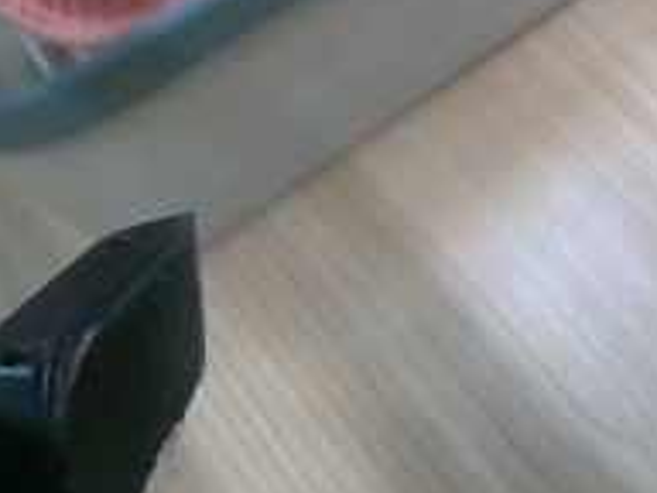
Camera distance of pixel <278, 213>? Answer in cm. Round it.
23 centimetres.

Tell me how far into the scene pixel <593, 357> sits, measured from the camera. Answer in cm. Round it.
19 centimetres.

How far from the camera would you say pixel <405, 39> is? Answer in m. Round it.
0.20 metres.

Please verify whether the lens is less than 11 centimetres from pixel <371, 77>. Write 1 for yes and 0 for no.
0

